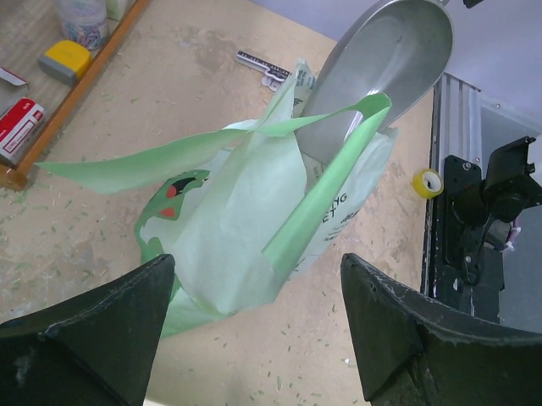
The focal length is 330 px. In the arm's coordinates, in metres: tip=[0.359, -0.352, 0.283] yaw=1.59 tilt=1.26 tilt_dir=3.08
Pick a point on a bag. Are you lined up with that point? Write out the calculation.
Bag: pixel (243, 220)
Spot straight below the gripper: (210, 316)
Gap right in the picture ≈ -0.003 m
Gap up in the picture ≈ 0.029 m
Picture right, in the arm's axes = (cos(yaw), sin(yaw)) = (cos(1.59), sin(1.59)) = (-0.019, 1.000)
Picture up, in the arm's axes = (-sin(yaw), cos(yaw)) = (-1.000, -0.019)
Move = gap right × picture right + gap up × picture up = -0.003 × (-0.019, 1.000) + 0.029 × (-1.000, -0.019) = (-0.029, -0.004) m
New position = tip + move = (0.359, -0.352) + (-0.029, -0.004) = (0.330, -0.356) m
Length of the move = √((-0.029)² + (-0.004)²) = 0.029 m
Lined up (within 0.02 m)? 0.029 ≥ 0.02, so no
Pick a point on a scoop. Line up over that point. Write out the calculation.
Scoop: pixel (394, 52)
Spot straight below the gripper: (210, 316)
Gap right in the picture ≈ 0.106 m
Gap up in the picture ≈ 0.171 m
Picture right, in the arm's axes = (cos(yaw), sin(yaw)) = (cos(1.59), sin(1.59)) = (-0.019, 1.000)
Picture up, in the arm's axes = (-sin(yaw), cos(yaw)) = (-1.000, -0.019)
Move = gap right × picture right + gap up × picture up = 0.106 × (-0.019, 1.000) + 0.171 × (-1.000, -0.019) = (-0.173, 0.103) m
New position = tip + move = (0.359, -0.352) + (-0.173, 0.103) = (0.186, -0.249) m
Length of the move = √((-0.173)² + 0.103²) = 0.201 m
Lined up to begin with (within 0.02 m)? 0.201 ≥ 0.02, so no
